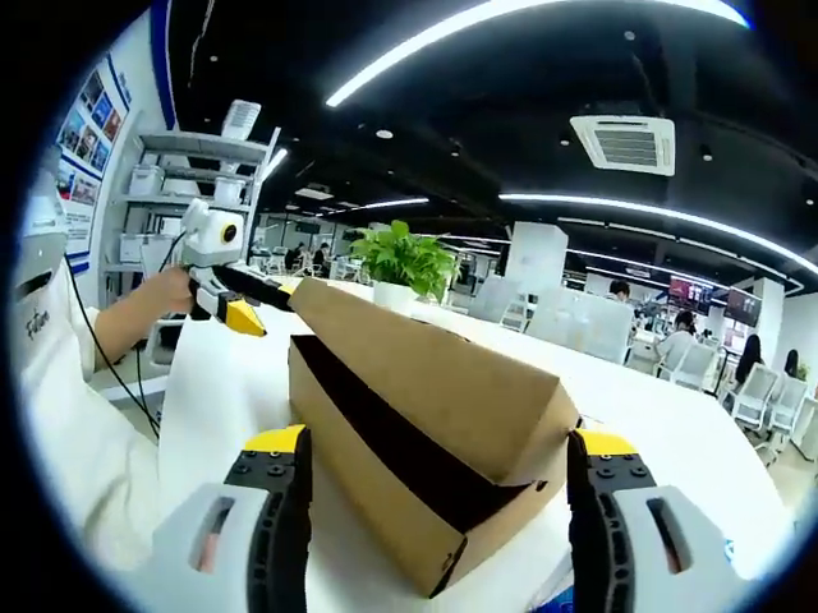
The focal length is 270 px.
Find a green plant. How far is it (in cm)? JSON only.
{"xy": [401, 258], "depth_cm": 82.4}
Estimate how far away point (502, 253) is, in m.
5.040
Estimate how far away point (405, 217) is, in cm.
523.0
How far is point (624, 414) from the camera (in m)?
0.419
